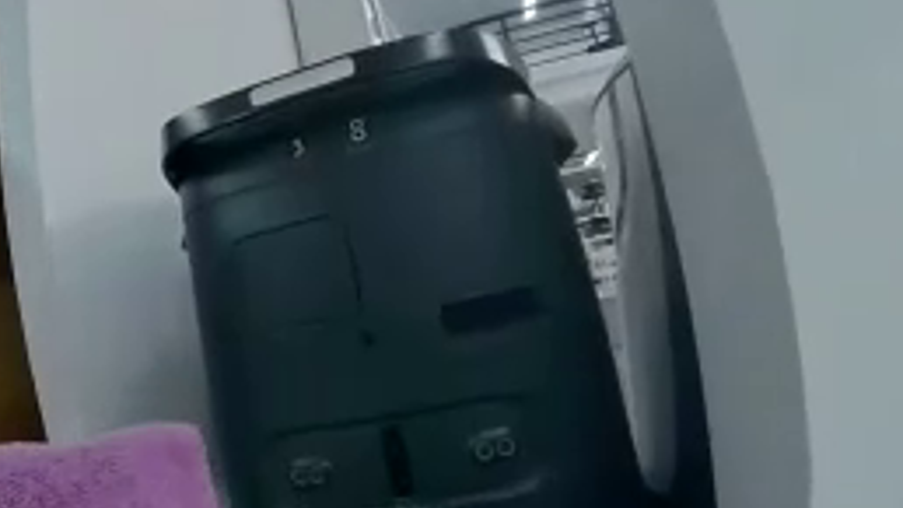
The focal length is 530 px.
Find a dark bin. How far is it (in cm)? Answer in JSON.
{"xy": [404, 338], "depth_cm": 60.7}
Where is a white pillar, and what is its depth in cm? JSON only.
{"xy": [817, 33], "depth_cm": 23.0}
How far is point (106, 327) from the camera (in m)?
0.731
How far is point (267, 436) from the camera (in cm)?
65.5
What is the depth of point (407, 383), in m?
0.606
